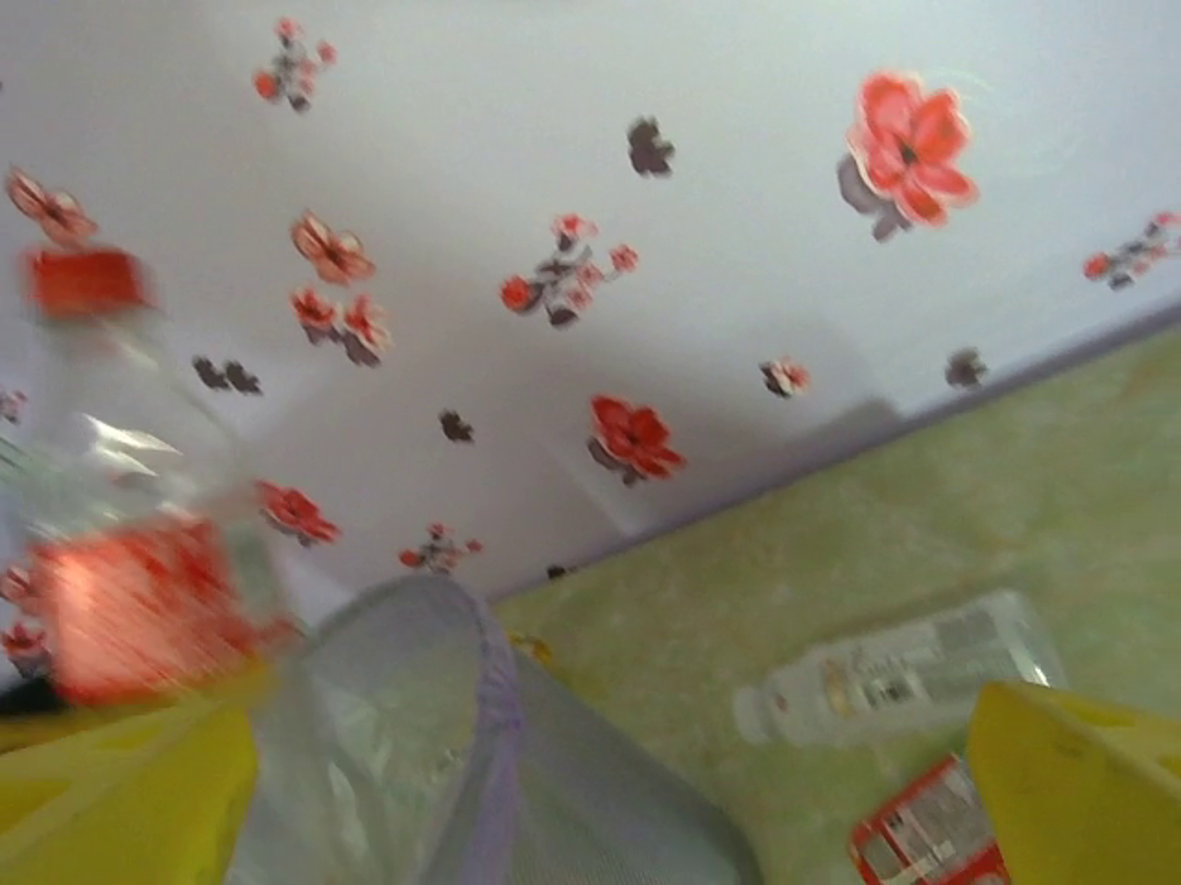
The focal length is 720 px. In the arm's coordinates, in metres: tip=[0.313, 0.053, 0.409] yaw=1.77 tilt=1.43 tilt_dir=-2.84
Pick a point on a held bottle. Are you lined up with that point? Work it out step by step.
Held bottle: at (130, 535)
Going straight down, the gripper lands: below the picture
Offset right in the picture ≈ -0.138 m
Offset up in the picture ≈ 0.096 m
Picture right, in the arm's axes = (cos(yaw), sin(yaw)) = (cos(1.77), sin(1.77)) = (-0.198, 0.980)
Picture up, in the arm's axes = (-sin(yaw), cos(yaw)) = (-0.980, -0.198)
Move = offset right × picture right + offset up × picture up = -0.138 × (-0.198, 0.980) + 0.096 × (-0.980, -0.198) = (-0.067, -0.154) m
New position = tip + move = (0.313, 0.053) + (-0.067, -0.154) = (0.246, -0.101) m
Distance to move = √((-0.067)² + (-0.154)²) = 0.168 m
Lined up (within 0.02 m)? 0.168 ≥ 0.02, so no
